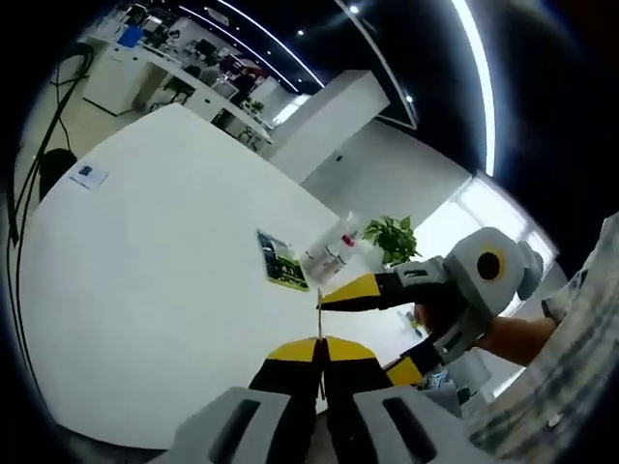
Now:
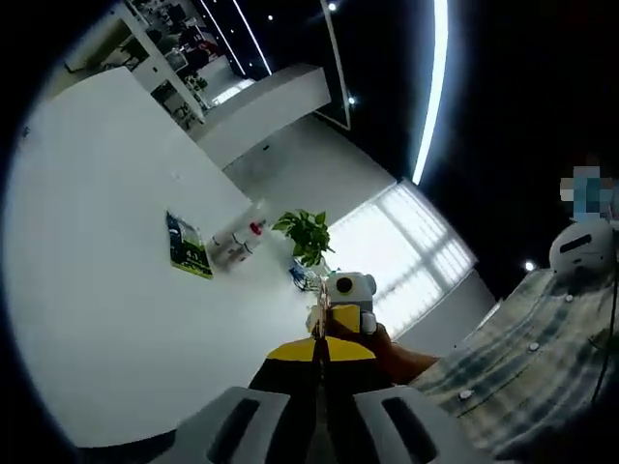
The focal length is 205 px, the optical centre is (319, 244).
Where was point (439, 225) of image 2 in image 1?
[519, 218]
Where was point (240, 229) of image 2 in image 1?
[333, 242]
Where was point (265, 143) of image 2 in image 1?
[337, 154]
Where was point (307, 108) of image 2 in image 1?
[370, 114]
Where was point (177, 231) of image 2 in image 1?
[270, 248]
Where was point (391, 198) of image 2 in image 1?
[469, 194]
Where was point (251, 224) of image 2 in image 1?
[344, 236]
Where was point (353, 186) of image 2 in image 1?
[431, 186]
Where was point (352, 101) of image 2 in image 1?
[410, 99]
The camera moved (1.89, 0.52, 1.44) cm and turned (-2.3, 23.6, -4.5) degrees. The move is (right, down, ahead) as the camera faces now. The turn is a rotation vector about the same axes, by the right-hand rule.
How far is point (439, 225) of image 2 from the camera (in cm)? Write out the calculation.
Match in image 1: (519, 218)
Lens distortion: too large to triangulate
Depth by eye ~ 260.6 cm
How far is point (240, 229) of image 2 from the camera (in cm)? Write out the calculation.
Match in image 1: (333, 242)
Lens distortion: small
With the camera's turn undone = (333, 242) rotated by (2.3, -23.6, 4.5) degrees = (246, 231)
Disparity in x = 246 - 240 = 6 px, too small to triangulate
Depth by eye ~ 45.1 cm
